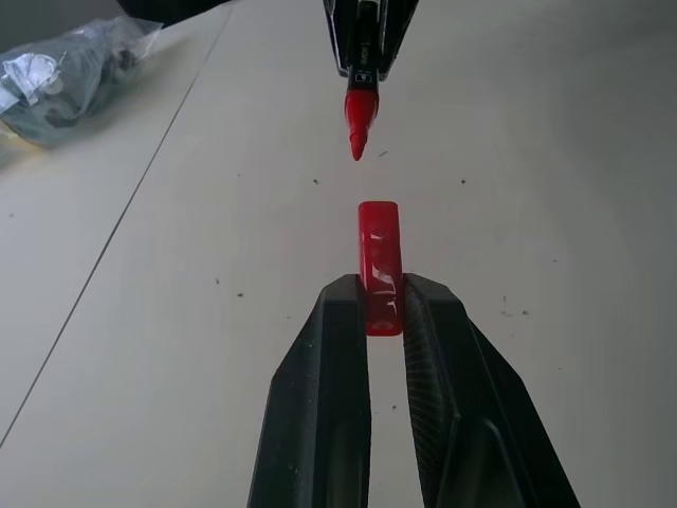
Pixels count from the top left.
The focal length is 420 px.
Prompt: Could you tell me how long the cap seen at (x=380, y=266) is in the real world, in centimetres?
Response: 3.5

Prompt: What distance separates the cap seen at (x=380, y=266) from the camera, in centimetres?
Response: 9.9

